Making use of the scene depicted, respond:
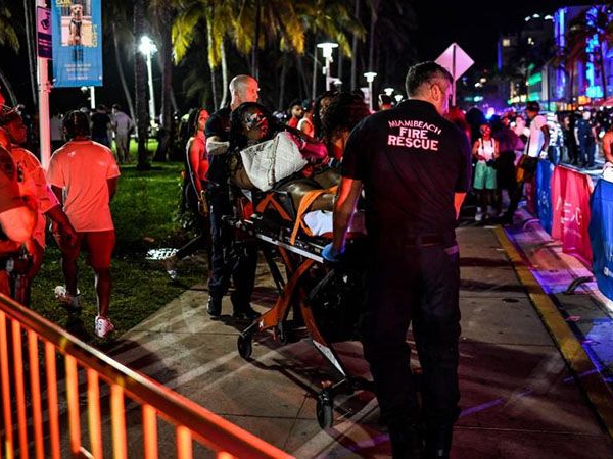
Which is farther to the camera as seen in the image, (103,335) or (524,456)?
(103,335)

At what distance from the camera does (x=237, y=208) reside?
6.36 metres

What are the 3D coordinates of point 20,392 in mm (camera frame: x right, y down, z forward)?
(-1222, 698, 3401)

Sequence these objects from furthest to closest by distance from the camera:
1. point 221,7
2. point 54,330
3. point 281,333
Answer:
point 221,7 > point 281,333 > point 54,330

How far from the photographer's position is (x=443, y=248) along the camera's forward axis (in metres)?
4.19

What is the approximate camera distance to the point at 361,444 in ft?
15.2

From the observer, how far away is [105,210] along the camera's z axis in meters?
6.75

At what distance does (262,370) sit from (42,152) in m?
3.80

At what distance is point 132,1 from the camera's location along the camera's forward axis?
3992cm

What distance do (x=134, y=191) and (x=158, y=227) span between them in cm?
615

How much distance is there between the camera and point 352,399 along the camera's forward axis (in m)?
5.36

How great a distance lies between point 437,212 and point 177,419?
240cm

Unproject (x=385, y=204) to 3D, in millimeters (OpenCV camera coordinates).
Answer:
(410, -130, 4180)

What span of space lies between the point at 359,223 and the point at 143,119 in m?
23.5

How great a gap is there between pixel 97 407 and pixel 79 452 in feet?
1.14

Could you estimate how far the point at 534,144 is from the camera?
562 inches

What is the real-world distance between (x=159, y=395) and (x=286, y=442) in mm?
2635

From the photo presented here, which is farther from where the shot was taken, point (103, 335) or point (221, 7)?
point (221, 7)

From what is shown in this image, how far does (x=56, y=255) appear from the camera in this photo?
10815 millimetres

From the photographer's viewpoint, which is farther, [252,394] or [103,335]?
[103,335]

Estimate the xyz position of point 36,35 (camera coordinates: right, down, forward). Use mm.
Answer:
(-2735, -1971, 8047)

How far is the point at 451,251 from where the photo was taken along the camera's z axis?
423 cm

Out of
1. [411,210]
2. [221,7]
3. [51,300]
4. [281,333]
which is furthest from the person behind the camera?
[221,7]
